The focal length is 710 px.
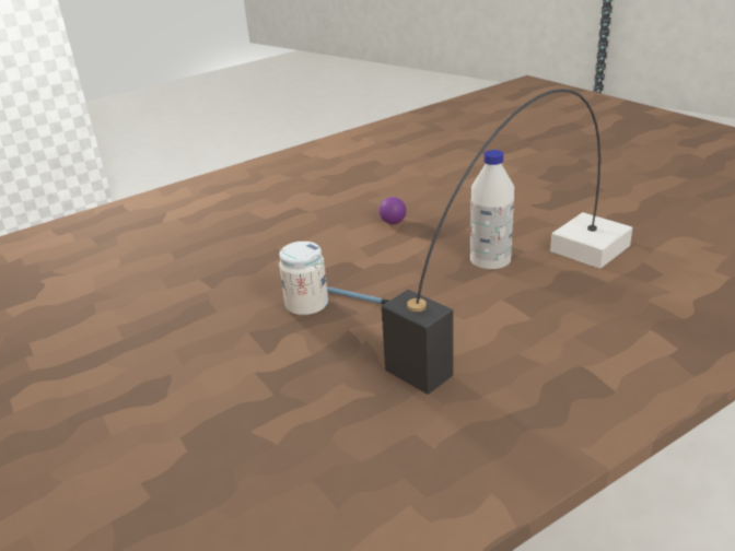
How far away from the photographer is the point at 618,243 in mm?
1169

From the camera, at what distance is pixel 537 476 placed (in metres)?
0.795

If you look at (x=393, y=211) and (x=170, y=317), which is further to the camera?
(x=393, y=211)

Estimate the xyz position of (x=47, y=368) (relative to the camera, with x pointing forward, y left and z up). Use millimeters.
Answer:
(1012, 470, -138)

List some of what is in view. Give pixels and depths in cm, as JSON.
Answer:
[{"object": "pen", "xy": [357, 295], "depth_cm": 111.7}, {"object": "jar", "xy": [303, 278], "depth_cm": 104.9}, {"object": "bottle", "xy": [491, 214], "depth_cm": 112.3}, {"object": "ball", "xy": [393, 210], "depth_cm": 129.9}]

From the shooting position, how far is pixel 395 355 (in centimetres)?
93.1

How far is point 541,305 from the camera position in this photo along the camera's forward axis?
1076mm

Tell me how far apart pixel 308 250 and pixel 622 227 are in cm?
52.3

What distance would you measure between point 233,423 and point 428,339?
0.270 m

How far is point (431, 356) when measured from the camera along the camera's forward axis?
89.1 cm

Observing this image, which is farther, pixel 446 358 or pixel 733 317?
pixel 733 317

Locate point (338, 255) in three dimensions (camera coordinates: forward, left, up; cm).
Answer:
(124.6, 5.2, 3.6)

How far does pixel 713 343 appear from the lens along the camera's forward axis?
97.6cm

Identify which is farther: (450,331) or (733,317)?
(733,317)

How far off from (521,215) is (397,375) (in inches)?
20.27

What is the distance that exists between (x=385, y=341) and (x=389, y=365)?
3.8 centimetres

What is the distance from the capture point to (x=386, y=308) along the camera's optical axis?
902mm

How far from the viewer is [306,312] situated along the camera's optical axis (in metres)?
1.081
